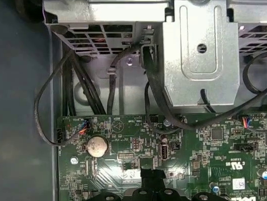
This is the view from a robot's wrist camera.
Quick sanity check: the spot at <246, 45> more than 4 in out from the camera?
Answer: yes
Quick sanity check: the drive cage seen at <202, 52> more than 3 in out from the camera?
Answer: yes
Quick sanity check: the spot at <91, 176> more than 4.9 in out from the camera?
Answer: yes
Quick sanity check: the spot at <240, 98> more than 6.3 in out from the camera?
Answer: yes
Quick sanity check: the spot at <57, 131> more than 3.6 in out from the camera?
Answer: yes
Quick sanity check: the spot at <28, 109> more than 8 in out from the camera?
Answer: no
